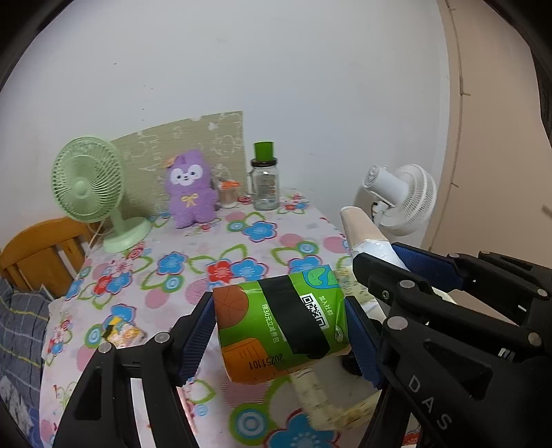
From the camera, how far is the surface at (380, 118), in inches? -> 26.3 in.
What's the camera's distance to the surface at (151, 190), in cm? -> 58.1 cm.
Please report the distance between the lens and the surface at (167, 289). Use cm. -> 35.3 cm.
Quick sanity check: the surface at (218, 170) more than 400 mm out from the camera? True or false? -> True.
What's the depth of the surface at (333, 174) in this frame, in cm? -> 75.6 cm.
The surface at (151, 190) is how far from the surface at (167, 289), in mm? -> 397 mm.
